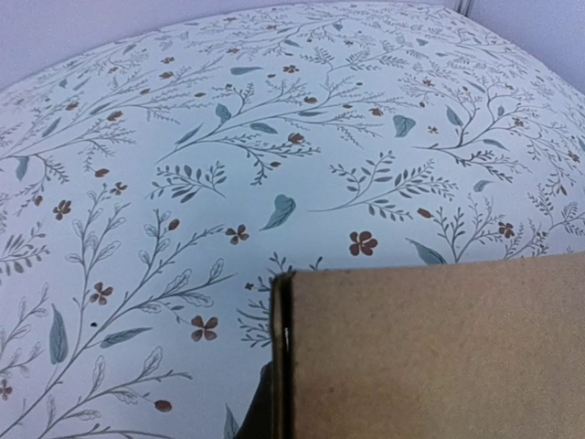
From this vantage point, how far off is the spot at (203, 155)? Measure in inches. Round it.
Approximately 8 in.
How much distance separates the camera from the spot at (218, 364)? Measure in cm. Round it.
The spot at (218, 364) sits about 13 cm away.
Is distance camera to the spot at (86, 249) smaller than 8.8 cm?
Nope.
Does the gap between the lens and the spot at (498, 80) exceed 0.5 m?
Nope.
